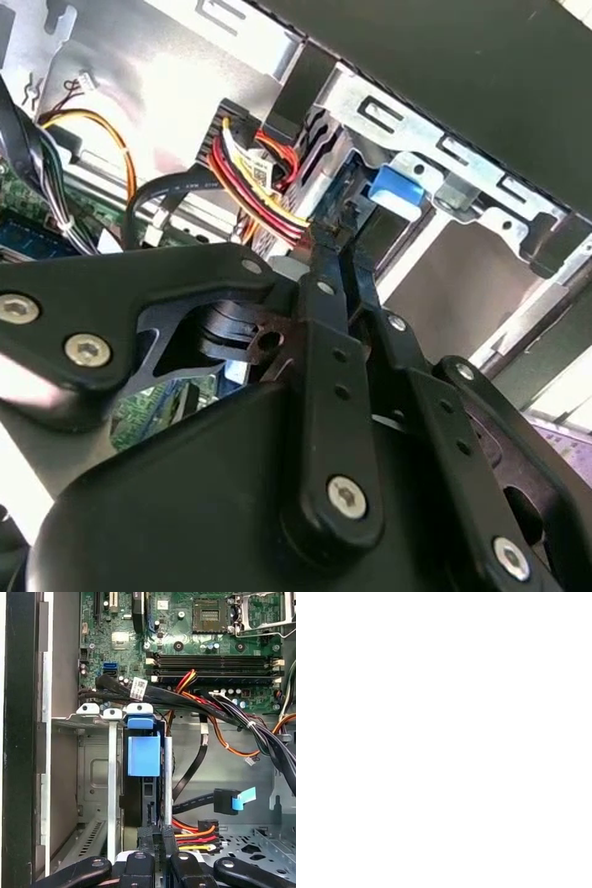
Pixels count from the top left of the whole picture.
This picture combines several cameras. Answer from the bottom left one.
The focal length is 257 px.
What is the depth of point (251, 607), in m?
0.306
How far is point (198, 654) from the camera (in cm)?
30.9
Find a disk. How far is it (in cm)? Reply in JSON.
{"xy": [143, 753], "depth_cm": 16.8}
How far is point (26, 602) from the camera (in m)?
0.153
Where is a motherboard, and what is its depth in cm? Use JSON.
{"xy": [206, 631], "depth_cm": 30.8}
